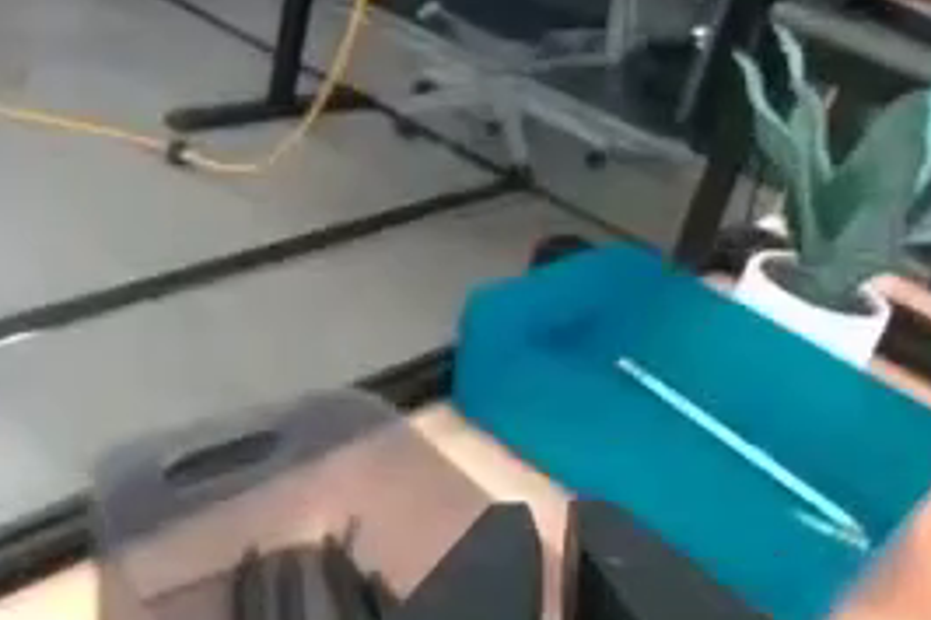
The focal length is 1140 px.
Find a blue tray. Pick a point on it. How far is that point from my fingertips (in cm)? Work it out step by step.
Where the fingertips would meet: at (552, 557), depth ≈ 11.0 cm
Blue tray: at (792, 450), depth ≈ 71.3 cm
Ahead = object depth − fingertip depth = 71.3 − 11.0 = 60.3 cm
Right of the fingertips ≈ 20.7 cm
Down from the fingertips ≈ 3.8 cm
Straight-line distance = √(ahead² + right² + down²) = √(60.3² + 20.7² + 3.8²) = 63.9 cm
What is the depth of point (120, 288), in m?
2.338
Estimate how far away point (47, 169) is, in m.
2.705
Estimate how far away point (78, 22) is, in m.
3.635
